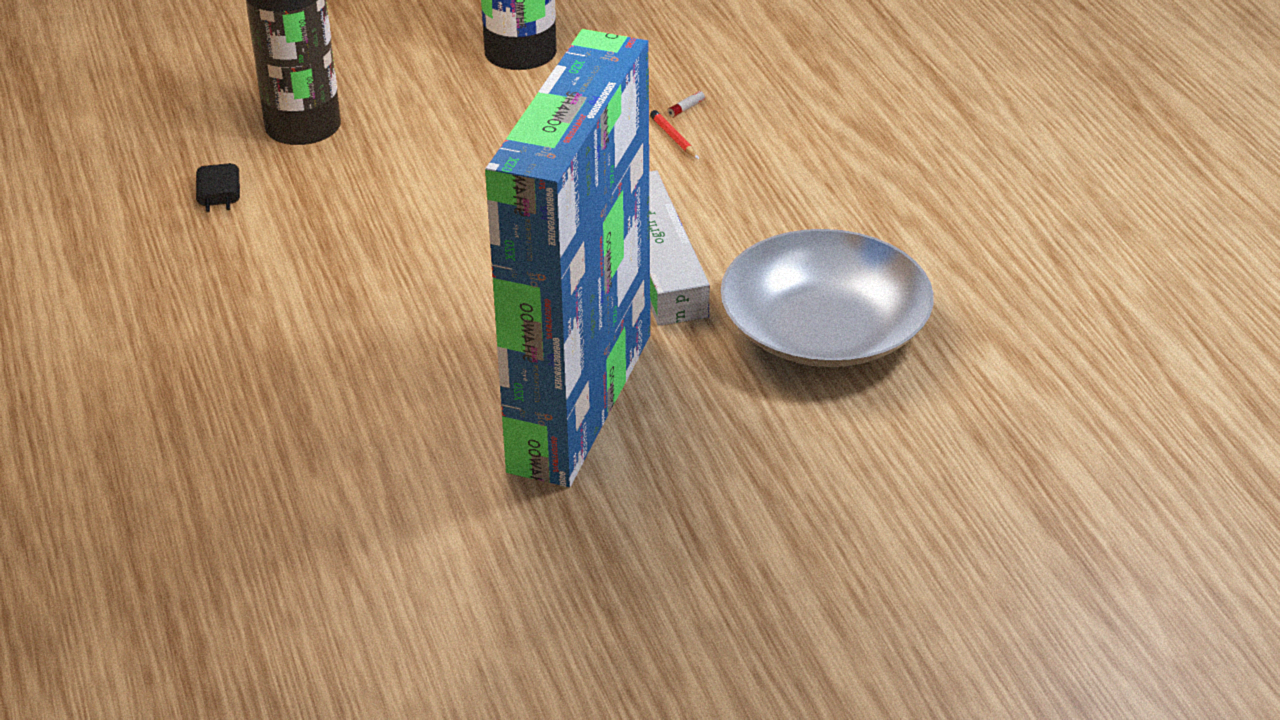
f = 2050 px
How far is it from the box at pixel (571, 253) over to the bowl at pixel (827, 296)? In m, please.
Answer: Approx. 0.4 metres
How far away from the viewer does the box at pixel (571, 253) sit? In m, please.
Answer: Approx. 1.5 metres
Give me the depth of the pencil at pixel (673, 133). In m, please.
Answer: Approx. 2.0 metres
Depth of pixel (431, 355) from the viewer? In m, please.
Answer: Approx. 1.8 metres
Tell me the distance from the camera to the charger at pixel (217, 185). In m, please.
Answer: Approx. 1.9 metres
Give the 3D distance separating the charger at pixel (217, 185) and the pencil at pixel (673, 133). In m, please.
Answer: Approx. 0.4 metres
